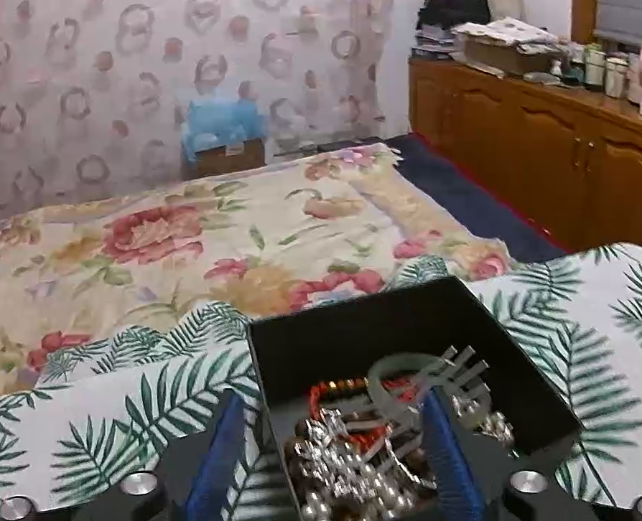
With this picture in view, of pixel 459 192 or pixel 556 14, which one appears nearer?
pixel 459 192

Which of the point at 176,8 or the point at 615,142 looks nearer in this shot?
the point at 615,142

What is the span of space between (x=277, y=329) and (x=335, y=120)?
1.99m

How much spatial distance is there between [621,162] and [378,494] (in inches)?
54.46

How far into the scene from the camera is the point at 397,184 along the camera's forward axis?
4.020 ft

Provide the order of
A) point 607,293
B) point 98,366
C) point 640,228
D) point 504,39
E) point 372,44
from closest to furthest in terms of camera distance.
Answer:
point 607,293 < point 98,366 < point 640,228 < point 504,39 < point 372,44

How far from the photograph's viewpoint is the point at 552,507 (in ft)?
0.20

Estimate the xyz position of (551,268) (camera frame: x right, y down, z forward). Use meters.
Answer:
(0.198, 0.005, 0.346)

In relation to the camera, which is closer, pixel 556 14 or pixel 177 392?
pixel 177 392

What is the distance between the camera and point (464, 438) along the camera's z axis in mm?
90

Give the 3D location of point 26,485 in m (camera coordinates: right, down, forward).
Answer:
(-0.180, 0.132, 0.198)

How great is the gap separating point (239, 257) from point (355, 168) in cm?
54.8

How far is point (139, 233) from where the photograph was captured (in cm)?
106.3

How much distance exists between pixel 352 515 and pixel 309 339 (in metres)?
0.10

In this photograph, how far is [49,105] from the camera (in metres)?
1.58

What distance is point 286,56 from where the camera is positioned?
1886 mm

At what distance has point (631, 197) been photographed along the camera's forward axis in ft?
3.69

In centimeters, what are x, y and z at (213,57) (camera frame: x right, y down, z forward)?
(-48.2, -91.4, 179.2)

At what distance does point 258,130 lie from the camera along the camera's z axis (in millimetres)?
1911

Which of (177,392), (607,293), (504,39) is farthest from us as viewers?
(504,39)

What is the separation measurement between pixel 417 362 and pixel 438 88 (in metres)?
1.97

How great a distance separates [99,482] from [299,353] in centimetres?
14.1

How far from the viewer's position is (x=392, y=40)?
2.02 metres
